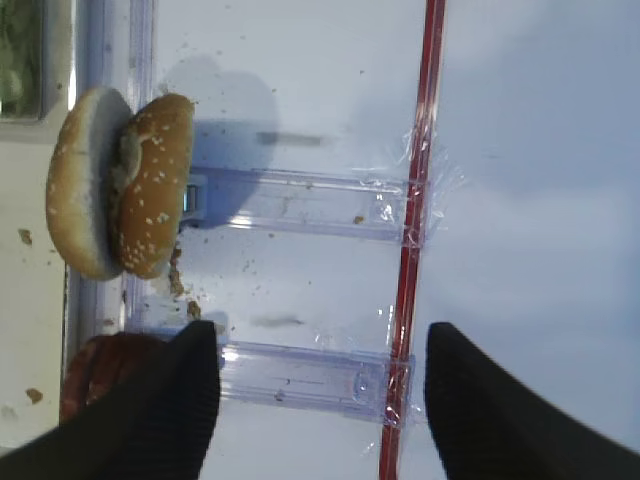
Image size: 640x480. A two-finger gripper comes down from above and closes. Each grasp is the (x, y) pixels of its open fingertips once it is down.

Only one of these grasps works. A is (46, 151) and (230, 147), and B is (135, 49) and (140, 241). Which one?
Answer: A

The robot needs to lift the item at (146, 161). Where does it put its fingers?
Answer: [[46, 149], [232, 207]]

